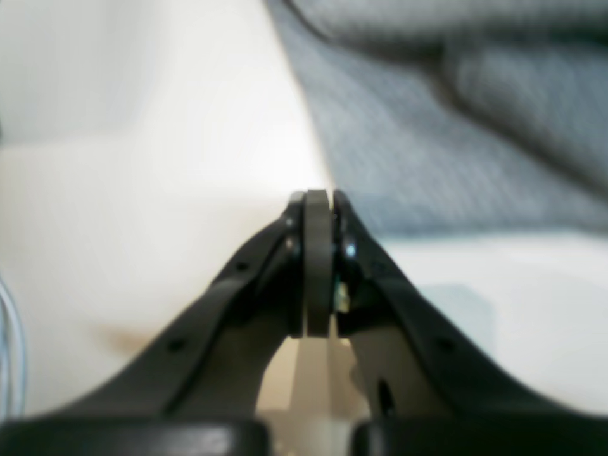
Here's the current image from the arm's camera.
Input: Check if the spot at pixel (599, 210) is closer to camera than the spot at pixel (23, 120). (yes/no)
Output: Yes
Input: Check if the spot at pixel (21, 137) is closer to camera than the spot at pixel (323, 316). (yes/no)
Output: No
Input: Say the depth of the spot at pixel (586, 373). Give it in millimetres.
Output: It's 104 millimetres away.
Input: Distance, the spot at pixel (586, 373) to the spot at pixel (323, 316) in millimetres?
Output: About 86 millimetres apart.
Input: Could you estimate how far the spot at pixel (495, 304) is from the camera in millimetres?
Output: Depth: 119 millimetres.
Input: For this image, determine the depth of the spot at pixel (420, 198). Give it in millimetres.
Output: It's 132 millimetres away.
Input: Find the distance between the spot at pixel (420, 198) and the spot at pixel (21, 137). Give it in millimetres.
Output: They're about 281 millimetres apart.
